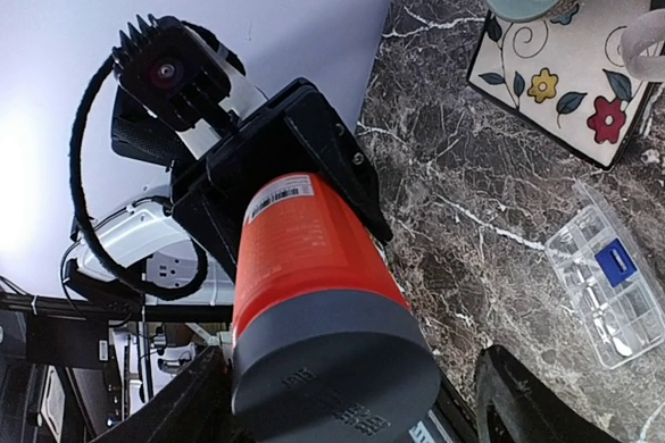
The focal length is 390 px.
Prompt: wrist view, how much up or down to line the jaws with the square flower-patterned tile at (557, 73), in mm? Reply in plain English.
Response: Looks like 31 mm up.

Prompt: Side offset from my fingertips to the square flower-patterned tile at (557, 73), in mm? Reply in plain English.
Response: 188 mm right.

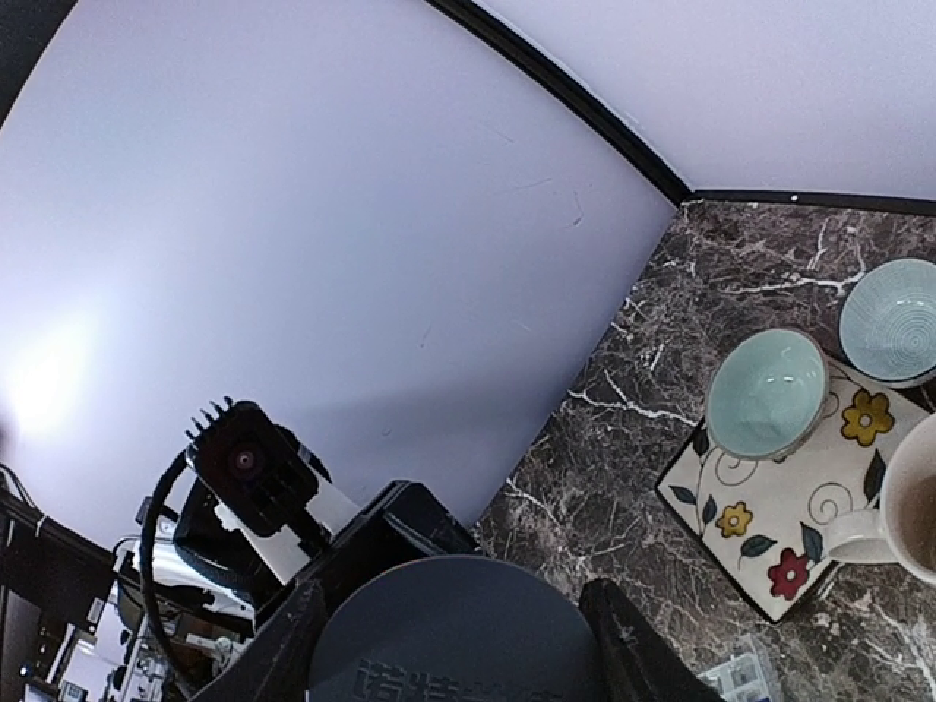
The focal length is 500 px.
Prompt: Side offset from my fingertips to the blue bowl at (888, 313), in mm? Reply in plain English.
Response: 363 mm right.

